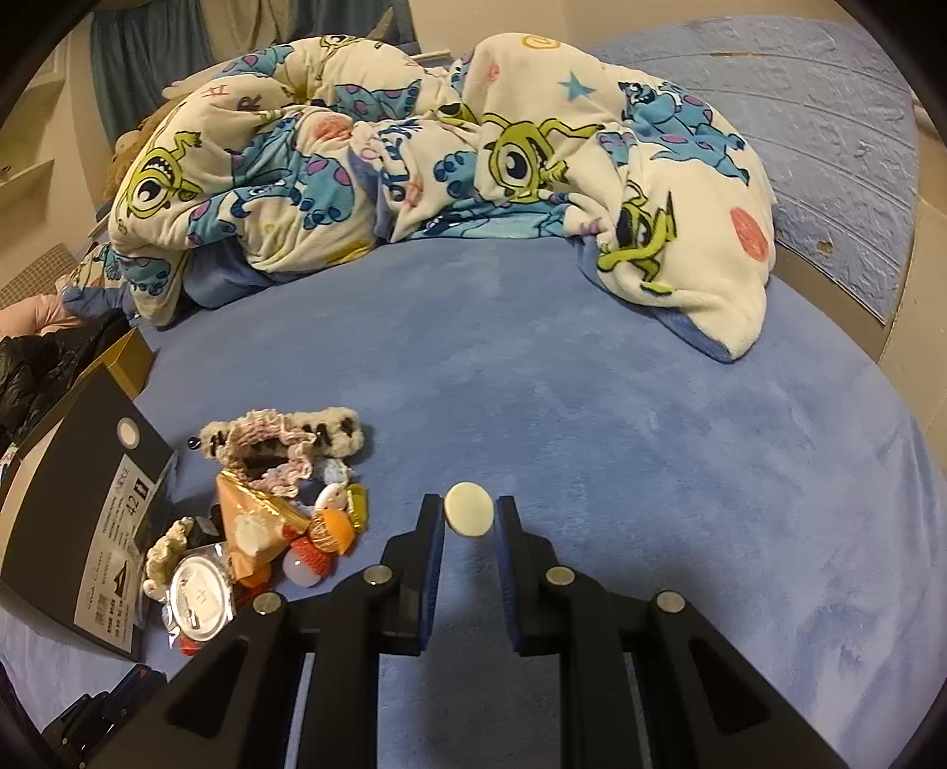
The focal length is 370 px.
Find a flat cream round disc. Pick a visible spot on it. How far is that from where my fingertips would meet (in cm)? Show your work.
Where the fingertips would meet: pixel (470, 509), depth ≈ 12.9 cm
Flat cream round disc: pixel (469, 509), depth ≈ 12.4 cm
Ahead = object depth - fingertip depth = 12.4 - 12.9 = -0.5 cm
Right of the fingertips ≈ 0.0 cm
Down from the fingertips ≈ -0.2 cm
Straight-line distance = √(ahead² + right² + down²) = √((-0.5)² + 0.0² + (-0.2)²) = 0.5 cm
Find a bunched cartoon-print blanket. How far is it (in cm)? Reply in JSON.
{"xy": [444, 148], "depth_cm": 48.3}
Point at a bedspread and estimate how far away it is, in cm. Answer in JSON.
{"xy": [592, 385], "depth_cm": 22.1}
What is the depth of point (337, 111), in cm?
52.8
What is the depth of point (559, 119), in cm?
39.1
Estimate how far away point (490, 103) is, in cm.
41.6
